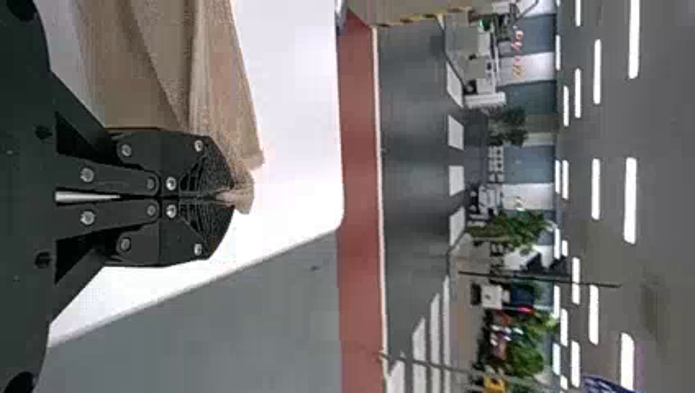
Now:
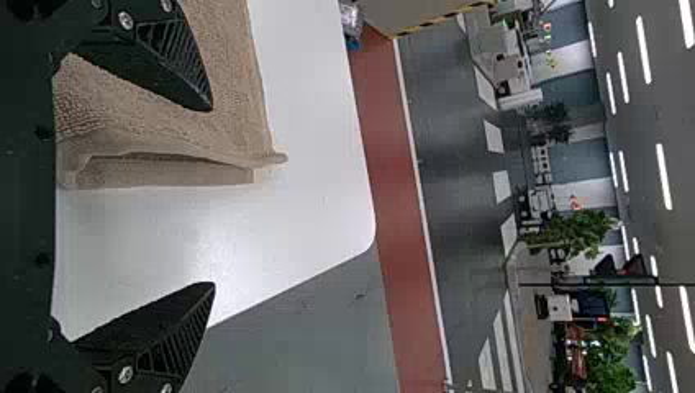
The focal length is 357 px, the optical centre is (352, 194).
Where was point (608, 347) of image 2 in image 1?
[527, 335]
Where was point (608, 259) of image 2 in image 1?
[539, 257]
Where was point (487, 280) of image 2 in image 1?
[430, 266]
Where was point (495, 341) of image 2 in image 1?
[430, 321]
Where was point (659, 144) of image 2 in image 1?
[598, 160]
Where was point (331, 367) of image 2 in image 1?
[282, 329]
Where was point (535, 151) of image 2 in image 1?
[491, 150]
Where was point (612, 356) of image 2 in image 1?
[529, 342]
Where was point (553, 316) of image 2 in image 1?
[484, 304]
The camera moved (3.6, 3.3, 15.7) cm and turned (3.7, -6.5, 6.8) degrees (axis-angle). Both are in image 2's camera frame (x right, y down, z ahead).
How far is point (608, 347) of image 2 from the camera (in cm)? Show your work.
Match in image 1: (527, 335)
Lens distortion: small
Corrected for the turn = (527, 335) rotated by (-3.7, 6.5, -6.8) degrees = (605, 347)
Parallax in x = 605 - 608 = -3 px, too small to triangulate
Depth ≈ 1007.6 cm
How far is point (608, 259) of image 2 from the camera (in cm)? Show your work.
Match in image 1: (539, 257)
Lens distortion: small
Corrected for the turn = (539, 257) rotated by (-3.7, 6.5, -6.8) degrees = (605, 259)
Parallax in x = 605 - 608 = -3 px, too small to triangulate
Depth ≈ 534.6 cm
